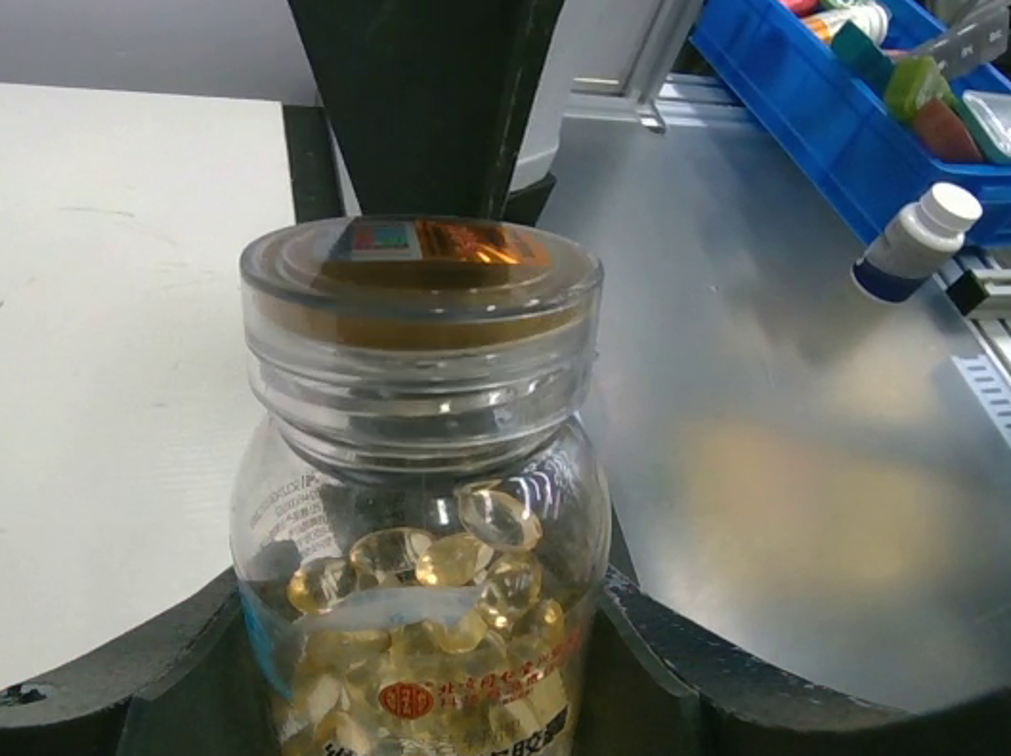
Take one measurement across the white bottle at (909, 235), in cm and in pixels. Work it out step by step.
True size ≈ 5.2 cm
Edge pixels: (892, 219), (940, 266)
Size in the image = √((940 − 892)² + (266 − 219)²) = 67 px
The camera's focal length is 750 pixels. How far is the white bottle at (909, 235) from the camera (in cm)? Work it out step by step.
Distance = focal length × true size ÷ size in the image = 750 × 5.2 ÷ 67 = 58.2 cm
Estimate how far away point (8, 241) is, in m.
0.454
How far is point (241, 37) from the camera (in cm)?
61.2
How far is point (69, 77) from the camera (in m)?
0.612
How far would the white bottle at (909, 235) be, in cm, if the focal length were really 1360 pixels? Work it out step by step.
Distance = focal length × true size ÷ size in the image = 1360 × 5.2 ÷ 67 = 105.6 cm
